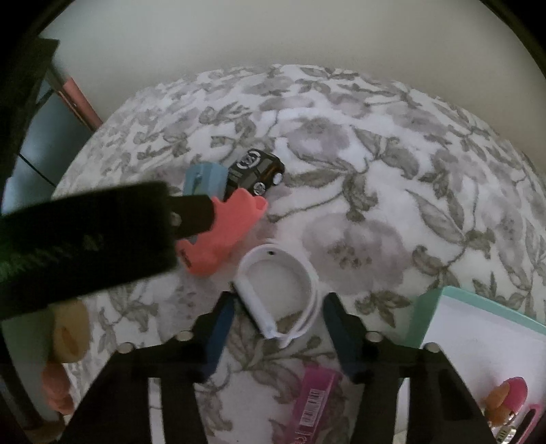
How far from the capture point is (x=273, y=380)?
4.39 inches

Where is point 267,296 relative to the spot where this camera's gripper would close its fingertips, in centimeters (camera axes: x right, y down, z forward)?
(-0.7, 0.0, 0.5)

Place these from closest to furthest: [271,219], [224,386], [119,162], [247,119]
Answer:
1. [224,386]
2. [271,219]
3. [247,119]
4. [119,162]

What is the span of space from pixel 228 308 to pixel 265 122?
190 mm

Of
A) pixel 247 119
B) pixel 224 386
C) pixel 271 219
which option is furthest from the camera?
pixel 247 119

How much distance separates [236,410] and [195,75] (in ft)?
1.903

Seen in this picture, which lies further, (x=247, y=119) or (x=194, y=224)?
(x=247, y=119)

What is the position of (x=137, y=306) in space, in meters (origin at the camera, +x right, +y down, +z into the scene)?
(-0.123, 0.058, 0.149)

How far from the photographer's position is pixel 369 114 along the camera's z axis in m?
0.183

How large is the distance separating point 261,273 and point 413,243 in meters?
0.110

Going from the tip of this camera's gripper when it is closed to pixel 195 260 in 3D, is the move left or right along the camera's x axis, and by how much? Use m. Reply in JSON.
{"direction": "left", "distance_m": 0.055}

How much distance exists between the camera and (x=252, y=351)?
0.121 meters

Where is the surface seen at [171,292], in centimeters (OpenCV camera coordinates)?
(-8.3, 4.1, 14.8)

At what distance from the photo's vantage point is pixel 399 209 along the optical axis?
0.136 m

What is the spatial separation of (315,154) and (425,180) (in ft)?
0.325

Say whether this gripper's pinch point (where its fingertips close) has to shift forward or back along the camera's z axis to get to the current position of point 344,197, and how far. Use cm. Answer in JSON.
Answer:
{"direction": "forward", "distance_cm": 2.0}

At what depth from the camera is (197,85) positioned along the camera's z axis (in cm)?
31.0

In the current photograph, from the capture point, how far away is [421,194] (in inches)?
5.37

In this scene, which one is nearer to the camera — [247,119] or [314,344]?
[314,344]

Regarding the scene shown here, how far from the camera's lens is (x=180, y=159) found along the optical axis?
7.77 inches

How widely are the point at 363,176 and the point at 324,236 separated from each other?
0.062 meters

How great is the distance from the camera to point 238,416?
0.103 metres

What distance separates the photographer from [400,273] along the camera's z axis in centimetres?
12.1

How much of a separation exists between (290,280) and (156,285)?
0.112m

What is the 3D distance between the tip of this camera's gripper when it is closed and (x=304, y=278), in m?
0.021

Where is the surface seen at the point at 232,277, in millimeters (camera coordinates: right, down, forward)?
(-31, 26, 143)

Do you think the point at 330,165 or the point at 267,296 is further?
the point at 330,165
